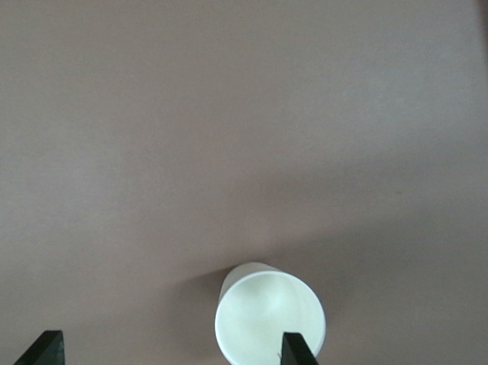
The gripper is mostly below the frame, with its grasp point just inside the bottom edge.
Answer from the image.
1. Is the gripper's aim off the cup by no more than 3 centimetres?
Nope
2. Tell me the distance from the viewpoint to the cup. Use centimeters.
Approx. 34.0 centimetres
